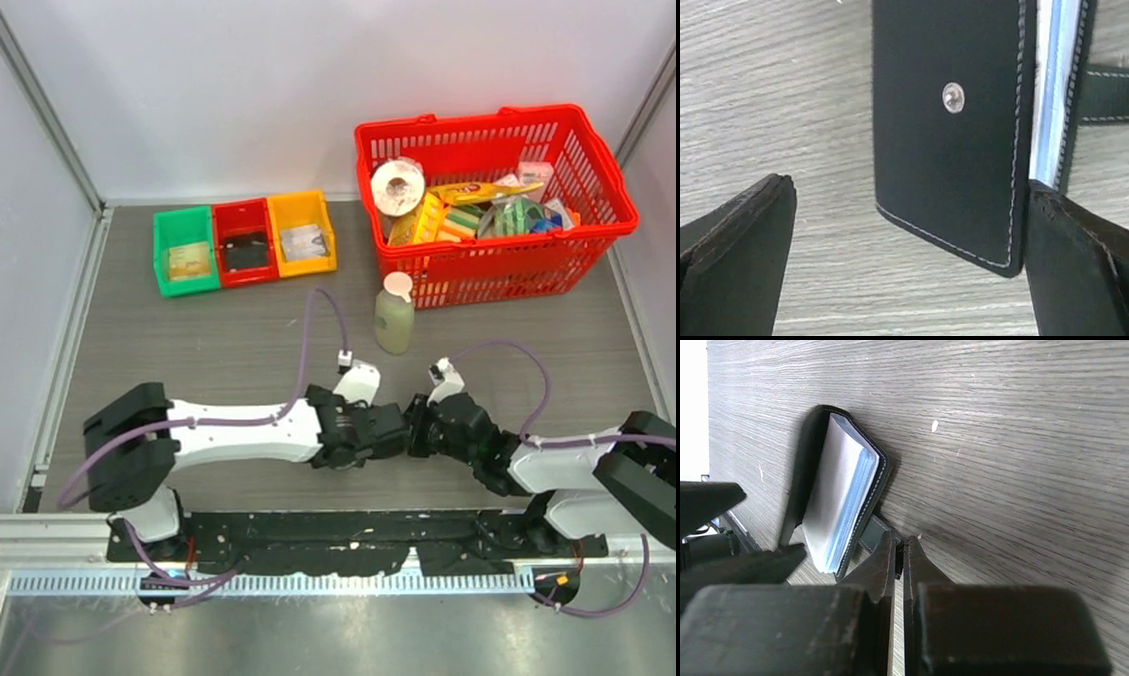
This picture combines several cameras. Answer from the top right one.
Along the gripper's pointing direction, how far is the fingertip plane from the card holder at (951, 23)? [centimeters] The along-axis distance from the fingertips to the card holder at (951, 23) works out to 4.6 cm.
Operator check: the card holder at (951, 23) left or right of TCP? With the gripper as reference, the card holder at (951, 23) sits to the right.
